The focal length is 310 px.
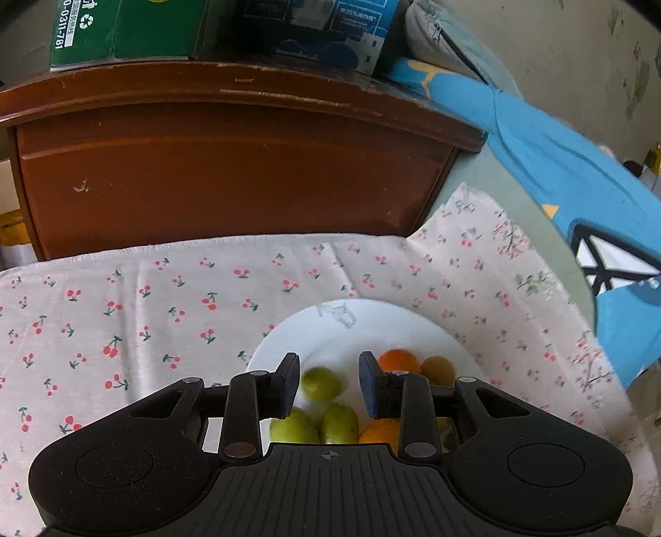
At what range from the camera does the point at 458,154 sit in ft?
1.103

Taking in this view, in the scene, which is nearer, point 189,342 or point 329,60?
point 189,342

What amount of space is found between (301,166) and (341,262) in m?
0.103

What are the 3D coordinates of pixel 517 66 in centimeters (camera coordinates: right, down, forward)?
(54.5, -64.2, 60.7)

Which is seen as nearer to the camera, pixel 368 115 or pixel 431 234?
pixel 368 115

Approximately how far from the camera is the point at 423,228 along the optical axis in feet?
1.173

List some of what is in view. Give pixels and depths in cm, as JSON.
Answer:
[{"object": "blue blanket", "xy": [557, 165], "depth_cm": 22.6}, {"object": "plate", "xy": [352, 329], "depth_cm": 24.5}, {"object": "brown wooden headboard", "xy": [231, 165], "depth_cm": 23.0}, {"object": "cloth", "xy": [123, 309], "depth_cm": 19.9}]

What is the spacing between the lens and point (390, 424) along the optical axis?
0.550 feet

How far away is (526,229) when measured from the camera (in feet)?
0.884

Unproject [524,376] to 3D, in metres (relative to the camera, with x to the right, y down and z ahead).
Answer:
(0.202, 0.096, 0.267)

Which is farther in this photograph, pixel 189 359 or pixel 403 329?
pixel 403 329

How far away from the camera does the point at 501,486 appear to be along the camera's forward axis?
0.145ft

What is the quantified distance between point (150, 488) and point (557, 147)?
36.1cm

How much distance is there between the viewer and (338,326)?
242mm

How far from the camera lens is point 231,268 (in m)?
0.262

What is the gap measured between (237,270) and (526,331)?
29.0 centimetres

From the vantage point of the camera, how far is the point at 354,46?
0.345 m

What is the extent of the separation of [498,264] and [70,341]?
39.9 centimetres
